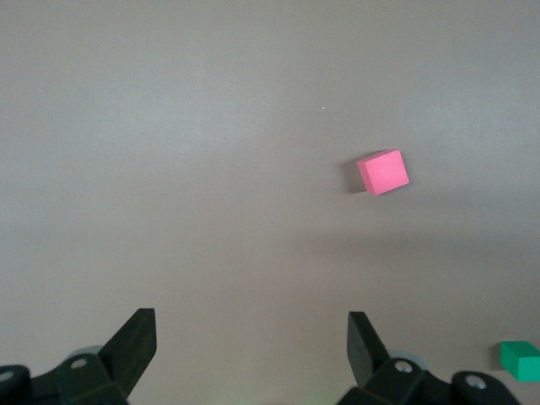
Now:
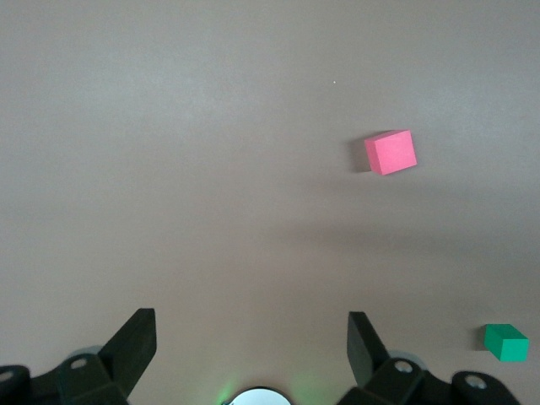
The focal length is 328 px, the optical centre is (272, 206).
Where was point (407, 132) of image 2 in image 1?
[397, 152]
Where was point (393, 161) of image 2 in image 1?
[385, 181]
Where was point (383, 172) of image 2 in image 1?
[376, 192]
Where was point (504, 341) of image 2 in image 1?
[521, 359]
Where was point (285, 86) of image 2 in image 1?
[276, 115]
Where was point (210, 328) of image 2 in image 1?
[217, 354]
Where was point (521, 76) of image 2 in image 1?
[509, 89]
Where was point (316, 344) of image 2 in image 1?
[324, 368]
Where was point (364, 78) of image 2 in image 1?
[351, 101]
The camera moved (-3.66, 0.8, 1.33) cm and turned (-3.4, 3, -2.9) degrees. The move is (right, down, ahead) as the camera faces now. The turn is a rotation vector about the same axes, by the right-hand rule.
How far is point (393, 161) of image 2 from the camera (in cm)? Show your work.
Same point in image 1: (385, 181)
Lens distortion: small
With the camera's turn undone = (385, 181) rotated by (3.4, -3, 2.9) degrees = (368, 167)
Disparity in x = 368 − 393 = -25 px
Pixels from centre = 368 − 272 = 96 px
Depth = (focal length × move right − pixels from centre × move ahead) / disparity = (328 × (-3.66) − 96 × 1.33) / (-25) = (-1200.48 − 127.68) / (-25) = -1328.16 / (-25) = 53.1 cm
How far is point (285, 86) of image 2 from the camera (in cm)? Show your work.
Same point in image 1: (276, 115)
Lens distortion: small
With the camera's turn undone = (276, 115) rotated by (3.4, -3, 2.9) degrees = (264, 94)
Disparity in x = 264 − 285 = -21 px
Pixels from centre = 264 − 272 = -8 px
Depth = (focal length × move right − pixels from centre × move ahead) / disparity = (328 × (-3.66) − (-8) × 1.33) / (-21) = (-1200.48 − (-10.64)) / (-21) = -1189.84 / (-21) = 56.7 cm
